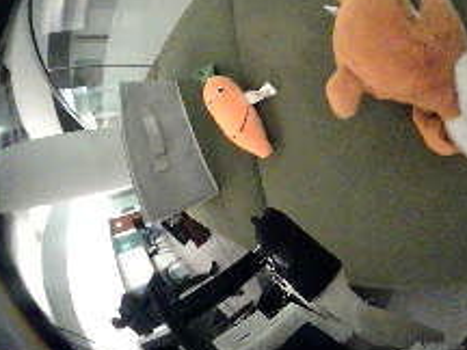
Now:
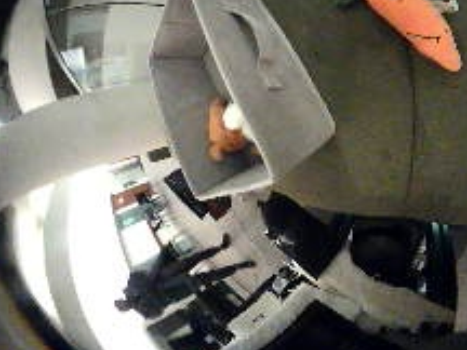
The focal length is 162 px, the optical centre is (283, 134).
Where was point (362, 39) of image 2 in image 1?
hidden
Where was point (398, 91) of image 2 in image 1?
[247, 167]
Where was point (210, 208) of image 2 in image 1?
[190, 236]
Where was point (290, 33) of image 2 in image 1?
[196, 118]
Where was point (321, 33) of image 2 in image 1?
[208, 120]
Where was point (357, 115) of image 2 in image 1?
[230, 181]
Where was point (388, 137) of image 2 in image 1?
[248, 199]
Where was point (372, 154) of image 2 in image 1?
[244, 209]
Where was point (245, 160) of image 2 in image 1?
hidden
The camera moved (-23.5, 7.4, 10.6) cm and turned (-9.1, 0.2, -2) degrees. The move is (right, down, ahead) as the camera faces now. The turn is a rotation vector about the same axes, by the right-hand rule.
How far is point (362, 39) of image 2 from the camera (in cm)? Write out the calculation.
In image 1: hidden, so can't triangulate
Depth by eye ~ 20.7 cm
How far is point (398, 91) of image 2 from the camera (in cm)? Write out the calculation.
In image 1: (247, 167)
Lens distortion: too large to triangulate
Depth by eye ~ 19.8 cm
